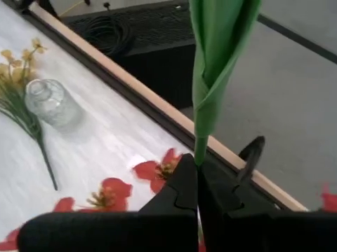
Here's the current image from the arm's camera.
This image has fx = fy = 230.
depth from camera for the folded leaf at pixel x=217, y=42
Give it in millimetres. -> 80 millimetres
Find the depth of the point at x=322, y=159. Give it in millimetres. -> 1251 millimetres
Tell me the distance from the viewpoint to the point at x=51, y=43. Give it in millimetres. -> 508 millimetres
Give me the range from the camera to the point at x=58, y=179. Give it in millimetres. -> 397 millimetres
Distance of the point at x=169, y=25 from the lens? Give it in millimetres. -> 881 millimetres
